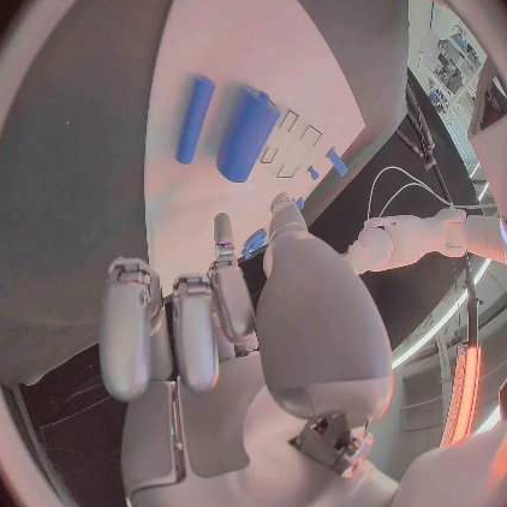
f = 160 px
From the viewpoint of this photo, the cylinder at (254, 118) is 9.8 cm away.
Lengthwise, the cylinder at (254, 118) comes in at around 6.3 cm.
